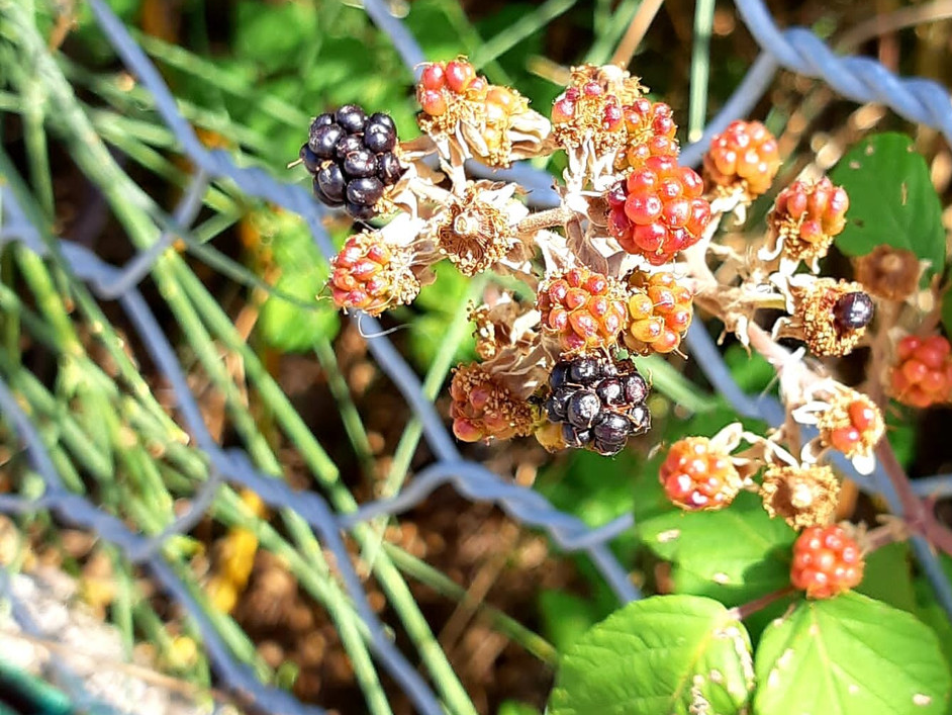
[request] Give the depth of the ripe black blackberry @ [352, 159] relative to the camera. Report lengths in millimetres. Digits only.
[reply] 219
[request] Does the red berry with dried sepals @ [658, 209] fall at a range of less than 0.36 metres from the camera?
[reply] yes
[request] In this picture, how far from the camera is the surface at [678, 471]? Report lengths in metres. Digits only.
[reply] 0.245
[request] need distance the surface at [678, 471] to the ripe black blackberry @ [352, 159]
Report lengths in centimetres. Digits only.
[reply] 7.6
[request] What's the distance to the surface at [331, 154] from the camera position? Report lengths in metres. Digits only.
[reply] 0.224
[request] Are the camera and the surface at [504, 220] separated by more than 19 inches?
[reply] no
